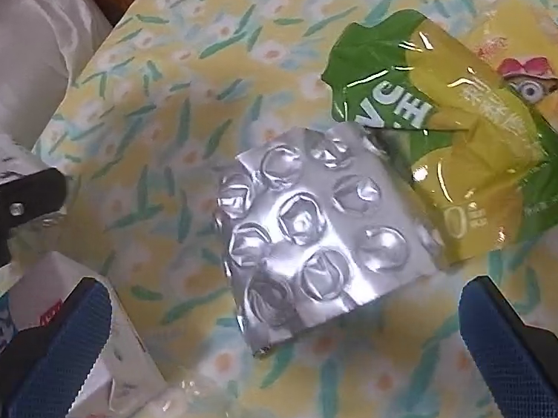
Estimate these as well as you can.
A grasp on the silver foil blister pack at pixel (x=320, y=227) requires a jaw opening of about seven centimetres.
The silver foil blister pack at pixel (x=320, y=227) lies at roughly fifteen centimetres from the camera.
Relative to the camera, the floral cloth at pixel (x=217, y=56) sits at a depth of twenty-five centimetres.
